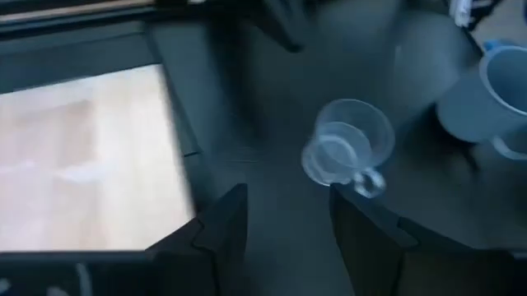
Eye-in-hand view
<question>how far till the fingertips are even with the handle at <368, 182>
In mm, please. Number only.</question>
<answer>196</answer>
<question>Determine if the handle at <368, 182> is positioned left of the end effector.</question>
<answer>no</answer>
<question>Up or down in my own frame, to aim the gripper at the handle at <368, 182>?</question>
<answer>down</answer>
